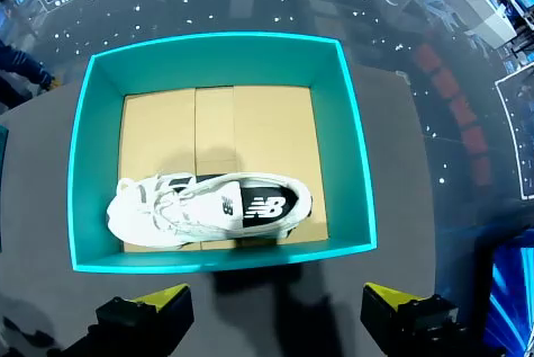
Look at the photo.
**Question:** If your eyes travel up the frame, which of the shoe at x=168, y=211 or the teal shoebox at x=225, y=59 is the final one they meet?
a) the shoe
b) the teal shoebox
**Answer:** b)

**Question:** To centre the shoe in the photo, should the shoe be slid right or left, as seen from the camera?
a) right
b) left
**Answer:** a)

